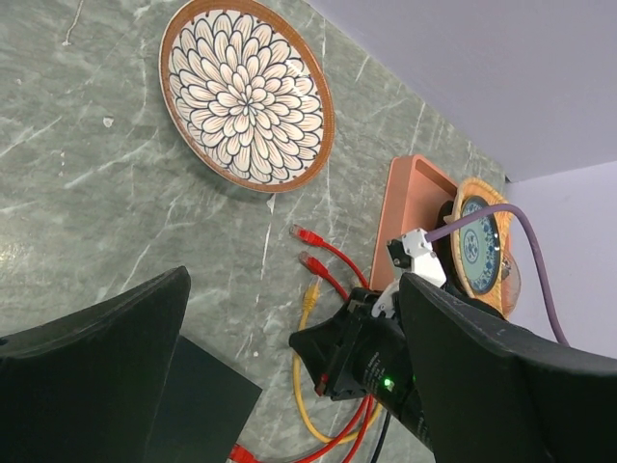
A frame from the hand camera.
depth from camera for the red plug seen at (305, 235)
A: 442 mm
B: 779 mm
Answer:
A: 442 mm
